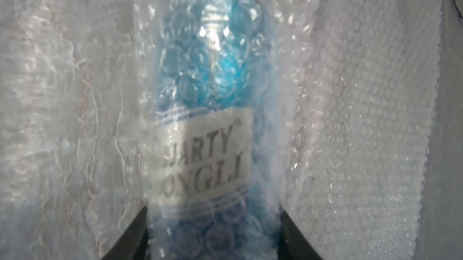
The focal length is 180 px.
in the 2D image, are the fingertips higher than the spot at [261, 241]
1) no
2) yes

2

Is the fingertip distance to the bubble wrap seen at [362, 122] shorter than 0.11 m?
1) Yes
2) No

2

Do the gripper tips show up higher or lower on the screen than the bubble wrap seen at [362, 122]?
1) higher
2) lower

2

